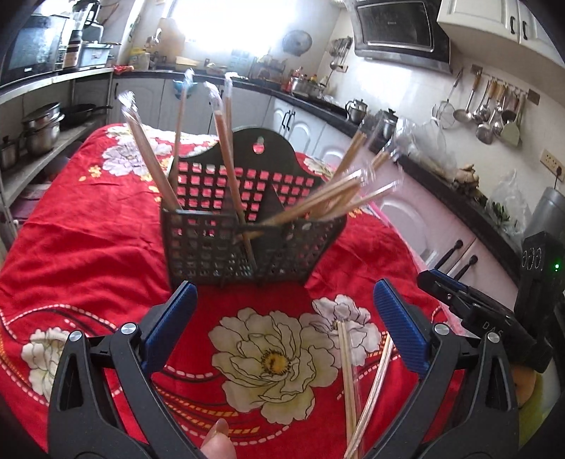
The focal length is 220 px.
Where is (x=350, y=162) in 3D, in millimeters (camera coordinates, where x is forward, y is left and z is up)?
(196, -66, 60)

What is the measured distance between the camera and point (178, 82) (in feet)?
3.588

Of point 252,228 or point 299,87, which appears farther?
point 299,87

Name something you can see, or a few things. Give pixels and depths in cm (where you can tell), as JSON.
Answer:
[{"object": "red flowered cloth", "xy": [88, 230]}, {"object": "wall", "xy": [415, 85], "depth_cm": 94.3}, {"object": "black perforated utensil holder", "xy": [212, 247], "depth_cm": 19.2}]

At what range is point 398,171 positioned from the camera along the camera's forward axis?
57.7 cm

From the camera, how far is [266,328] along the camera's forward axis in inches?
8.24

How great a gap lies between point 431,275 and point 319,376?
14.8 cm

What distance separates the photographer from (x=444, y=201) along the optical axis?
434 mm

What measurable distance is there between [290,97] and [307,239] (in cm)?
122.9

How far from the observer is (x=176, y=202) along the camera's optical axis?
157 mm

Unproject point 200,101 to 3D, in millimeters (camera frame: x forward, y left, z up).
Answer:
(1318, 594, 895)

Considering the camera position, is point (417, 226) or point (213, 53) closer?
point (417, 226)

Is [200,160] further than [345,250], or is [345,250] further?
[345,250]

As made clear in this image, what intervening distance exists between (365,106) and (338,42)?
1217 millimetres

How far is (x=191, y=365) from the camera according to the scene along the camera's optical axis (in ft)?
0.497

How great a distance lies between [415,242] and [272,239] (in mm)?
501

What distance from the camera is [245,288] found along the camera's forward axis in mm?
244

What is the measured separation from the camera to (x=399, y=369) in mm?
195
